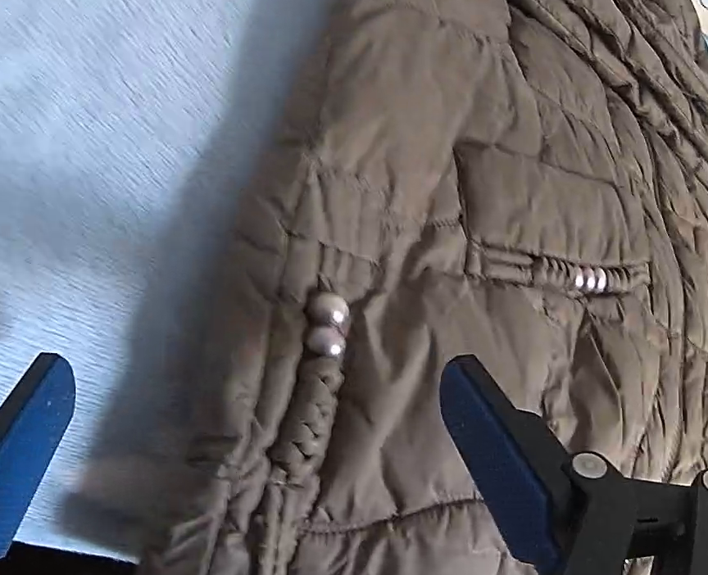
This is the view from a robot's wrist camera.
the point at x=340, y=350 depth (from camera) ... 15.1 cm
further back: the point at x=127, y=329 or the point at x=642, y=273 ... The point at x=642, y=273
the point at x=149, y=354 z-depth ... 14.3 cm
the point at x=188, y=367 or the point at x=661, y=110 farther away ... The point at x=661, y=110
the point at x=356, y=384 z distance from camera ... 15.4 cm
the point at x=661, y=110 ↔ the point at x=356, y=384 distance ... 35.0 cm
